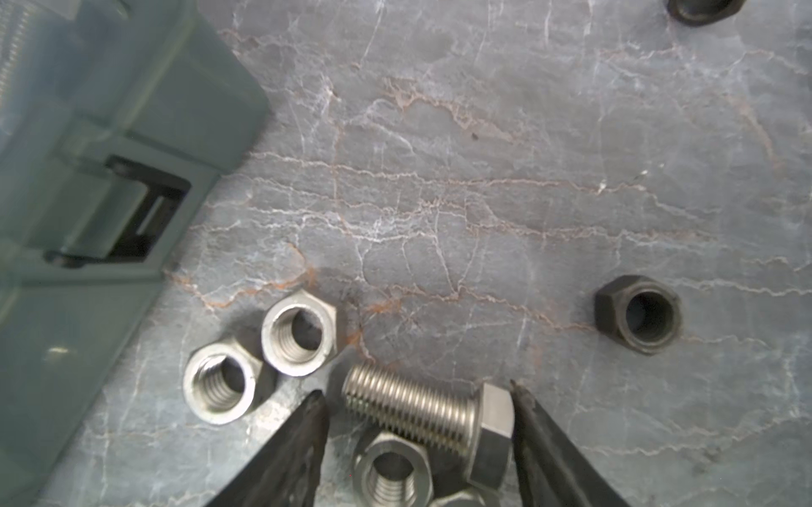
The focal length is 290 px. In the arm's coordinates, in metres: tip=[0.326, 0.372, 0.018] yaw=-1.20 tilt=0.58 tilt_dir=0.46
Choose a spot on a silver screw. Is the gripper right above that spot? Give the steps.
Silver screw: at (461, 425)
Spot straight below the gripper: (413, 406)
Offset right in the picture ≈ 0.014 m
Offset up in the picture ≈ 0.000 m
Picture right, in the arm's axes = (cos(yaw), sin(yaw)) = (cos(-1.20), sin(-1.20)) = (0.362, -0.932)
Picture up, in the arm's axes = (-sin(yaw), cos(yaw)) = (0.932, 0.362)
Move = offset right × picture right + offset up × picture up = 0.014 × (0.362, -0.932) + 0.000 × (0.932, 0.362) = (0.005, -0.013) m
New position = tip + move = (0.326, 0.372) + (0.005, -0.013) = (0.331, 0.359) m
Length of the move = √(0.005² + (-0.013)²) = 0.014 m
Lined up (within 0.02 m)? 0.014 < 0.02, so yes
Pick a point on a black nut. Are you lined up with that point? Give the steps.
Black nut: at (638, 312)
Spot straight below the gripper: (413, 406)
Offset right in the picture ≈ 0.076 m
Offset up in the picture ≈ 0.028 m
Picture right, in the arm's axes = (cos(yaw), sin(yaw)) = (cos(-1.20), sin(-1.20)) = (0.362, -0.932)
Picture up, in the arm's axes = (-sin(yaw), cos(yaw)) = (0.932, 0.362)
Move = offset right × picture right + offset up × picture up = 0.076 × (0.362, -0.932) + 0.028 × (0.932, 0.362) = (0.054, -0.061) m
New position = tip + move = (0.326, 0.372) + (0.054, -0.061) = (0.380, 0.311) m
Length of the move = √(0.054² + (-0.061)²) = 0.081 m
Lined up (within 0.02 m)? 0.081 ≥ 0.02, so no
